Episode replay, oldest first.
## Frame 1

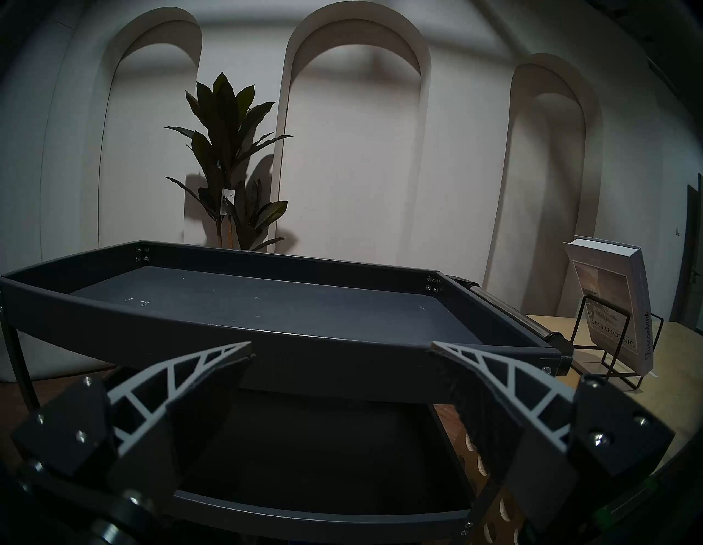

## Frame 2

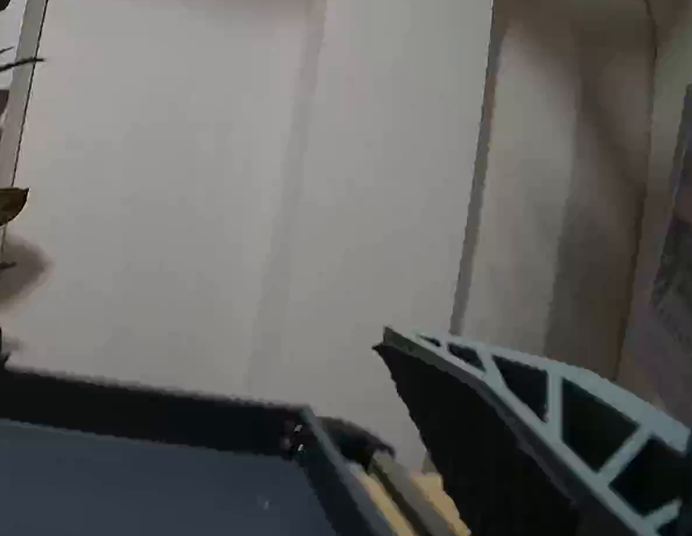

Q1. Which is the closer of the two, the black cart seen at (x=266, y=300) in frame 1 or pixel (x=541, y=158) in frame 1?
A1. The black cart seen at (x=266, y=300) in frame 1.

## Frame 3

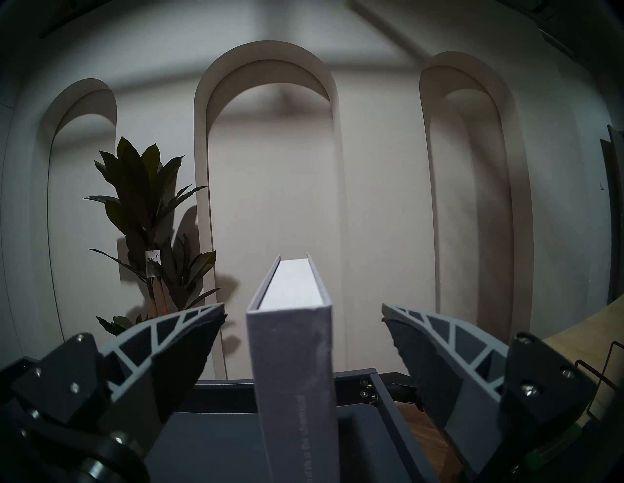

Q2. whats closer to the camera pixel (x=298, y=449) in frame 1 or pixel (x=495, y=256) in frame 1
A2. Pixel (x=298, y=449) in frame 1.

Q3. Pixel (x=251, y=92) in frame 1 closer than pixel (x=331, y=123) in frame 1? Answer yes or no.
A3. Yes.

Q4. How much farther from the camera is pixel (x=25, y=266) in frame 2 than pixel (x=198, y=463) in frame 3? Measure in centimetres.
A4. 129 centimetres.

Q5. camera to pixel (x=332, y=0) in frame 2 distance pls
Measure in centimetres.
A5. 149 centimetres.

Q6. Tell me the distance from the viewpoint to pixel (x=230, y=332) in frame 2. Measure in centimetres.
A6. 172 centimetres.

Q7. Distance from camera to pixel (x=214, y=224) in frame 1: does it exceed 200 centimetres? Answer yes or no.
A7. No.

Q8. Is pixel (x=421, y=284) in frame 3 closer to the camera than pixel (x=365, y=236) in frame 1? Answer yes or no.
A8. Yes.

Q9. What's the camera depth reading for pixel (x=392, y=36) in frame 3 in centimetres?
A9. 126 centimetres.

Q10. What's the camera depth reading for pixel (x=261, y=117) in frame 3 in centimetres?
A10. 142 centimetres.

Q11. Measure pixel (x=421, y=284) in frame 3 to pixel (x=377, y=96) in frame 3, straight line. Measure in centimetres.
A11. 110 centimetres.

